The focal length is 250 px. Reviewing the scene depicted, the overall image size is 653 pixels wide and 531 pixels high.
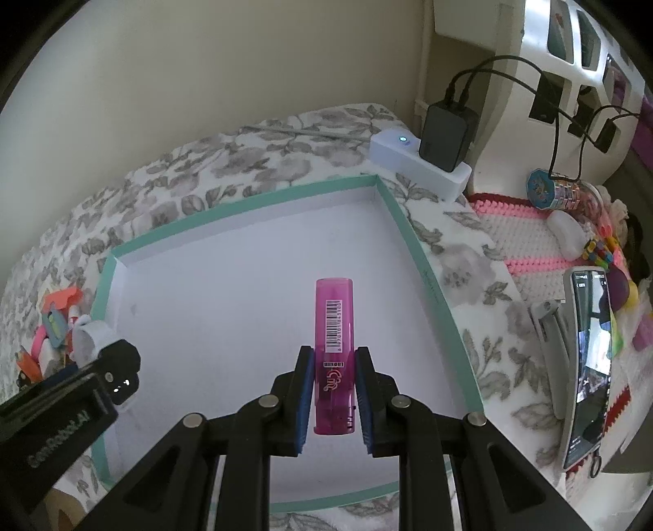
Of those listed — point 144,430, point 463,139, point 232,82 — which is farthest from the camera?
point 232,82

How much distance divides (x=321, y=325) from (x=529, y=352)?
17.6cm

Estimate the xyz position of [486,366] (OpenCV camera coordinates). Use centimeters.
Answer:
(11.6, 5.8, 15.4)

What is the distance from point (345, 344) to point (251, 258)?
0.127 m

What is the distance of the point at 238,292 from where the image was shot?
0.191 m

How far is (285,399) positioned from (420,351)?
0.376 feet

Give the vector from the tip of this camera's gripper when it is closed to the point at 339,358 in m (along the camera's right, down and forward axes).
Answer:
(0.003, -0.004, -0.016)

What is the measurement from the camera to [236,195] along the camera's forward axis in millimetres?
245

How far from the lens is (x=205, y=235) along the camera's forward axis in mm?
218

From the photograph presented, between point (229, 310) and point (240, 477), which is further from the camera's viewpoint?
point (229, 310)

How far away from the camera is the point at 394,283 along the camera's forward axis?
18.9cm

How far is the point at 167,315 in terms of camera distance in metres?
0.185

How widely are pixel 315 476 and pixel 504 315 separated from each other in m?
0.188

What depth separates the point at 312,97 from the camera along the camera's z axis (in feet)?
1.169

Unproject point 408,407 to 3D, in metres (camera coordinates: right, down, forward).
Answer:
(0.025, 0.040, 0.073)

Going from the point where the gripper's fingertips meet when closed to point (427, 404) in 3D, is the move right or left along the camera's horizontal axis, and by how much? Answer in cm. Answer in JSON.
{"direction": "right", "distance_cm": 6.3}

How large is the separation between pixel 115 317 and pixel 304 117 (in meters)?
0.384

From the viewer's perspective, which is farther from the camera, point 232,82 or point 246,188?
point 232,82

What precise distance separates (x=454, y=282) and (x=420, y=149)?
13.9 cm

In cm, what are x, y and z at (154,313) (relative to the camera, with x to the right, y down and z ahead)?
(-16.0, 2.4, 18.6)

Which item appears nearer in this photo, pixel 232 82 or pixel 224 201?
pixel 224 201

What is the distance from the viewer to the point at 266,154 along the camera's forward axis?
0.286m

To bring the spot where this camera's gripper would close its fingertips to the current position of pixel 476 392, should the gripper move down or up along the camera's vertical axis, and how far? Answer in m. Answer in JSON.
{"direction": "down", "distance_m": 0.026}

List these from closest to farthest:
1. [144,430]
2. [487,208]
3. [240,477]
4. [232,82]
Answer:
[240,477]
[144,430]
[487,208]
[232,82]

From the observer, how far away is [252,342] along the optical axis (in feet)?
0.564

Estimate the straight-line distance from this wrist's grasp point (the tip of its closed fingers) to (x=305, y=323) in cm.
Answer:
5.3

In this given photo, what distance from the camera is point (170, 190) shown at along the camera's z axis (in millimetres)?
273
